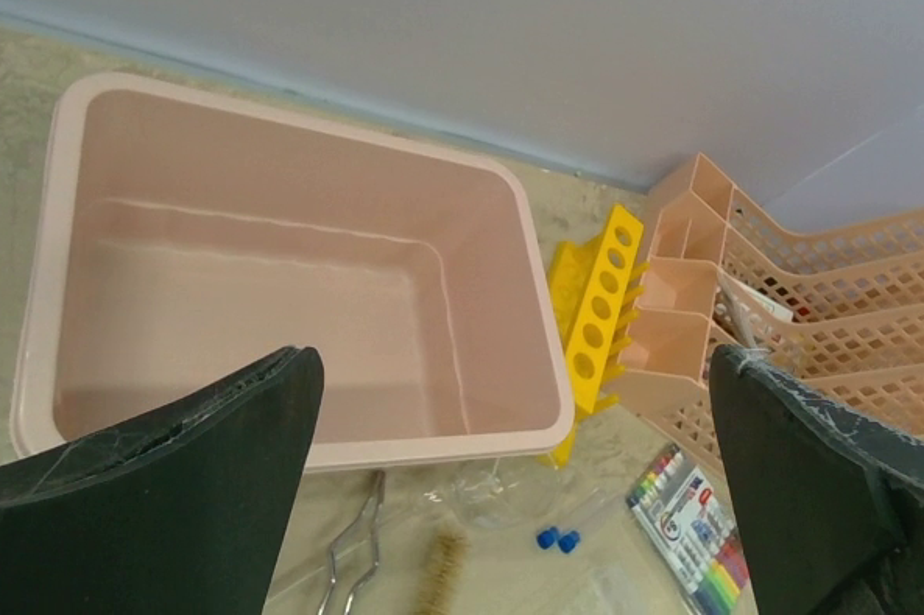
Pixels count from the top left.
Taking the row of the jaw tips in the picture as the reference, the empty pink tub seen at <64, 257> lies above it.
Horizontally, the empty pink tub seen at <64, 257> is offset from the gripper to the left.
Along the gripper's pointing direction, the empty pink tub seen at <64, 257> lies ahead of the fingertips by 0.11 m.
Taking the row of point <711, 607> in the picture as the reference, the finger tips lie above it.
